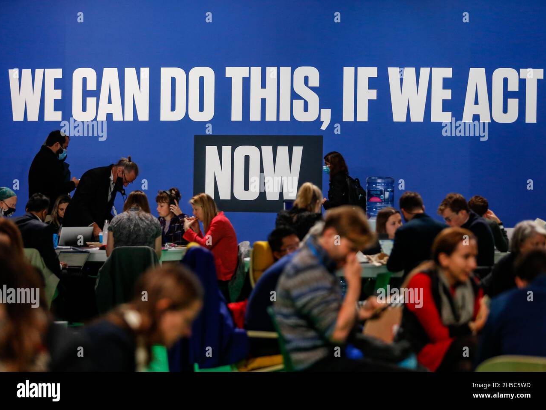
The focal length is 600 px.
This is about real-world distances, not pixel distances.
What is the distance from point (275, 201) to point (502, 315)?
4753mm

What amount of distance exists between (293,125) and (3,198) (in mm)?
3247

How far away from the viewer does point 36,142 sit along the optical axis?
733cm

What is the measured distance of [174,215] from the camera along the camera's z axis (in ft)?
20.7

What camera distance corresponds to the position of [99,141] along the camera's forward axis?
7.30 metres

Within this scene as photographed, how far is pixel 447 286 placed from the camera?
289 centimetres

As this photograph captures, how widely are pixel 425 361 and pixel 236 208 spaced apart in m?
4.59

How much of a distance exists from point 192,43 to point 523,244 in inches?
196

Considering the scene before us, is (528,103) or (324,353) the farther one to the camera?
(528,103)

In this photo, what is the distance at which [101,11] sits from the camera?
23.7 ft

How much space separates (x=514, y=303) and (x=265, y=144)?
4835 mm

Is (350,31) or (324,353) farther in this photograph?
(350,31)

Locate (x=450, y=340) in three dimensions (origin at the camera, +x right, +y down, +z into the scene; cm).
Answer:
(85, 65, 289)

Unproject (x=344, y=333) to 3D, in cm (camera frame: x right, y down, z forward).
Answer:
(30, 54, 253)

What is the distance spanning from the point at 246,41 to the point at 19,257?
511 cm

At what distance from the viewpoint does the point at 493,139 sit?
6.98 meters

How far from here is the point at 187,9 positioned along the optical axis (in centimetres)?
718

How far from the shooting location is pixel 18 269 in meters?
2.36

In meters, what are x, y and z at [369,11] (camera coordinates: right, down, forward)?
(1.13, -2.26, 7.06)

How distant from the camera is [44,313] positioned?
2.16 meters
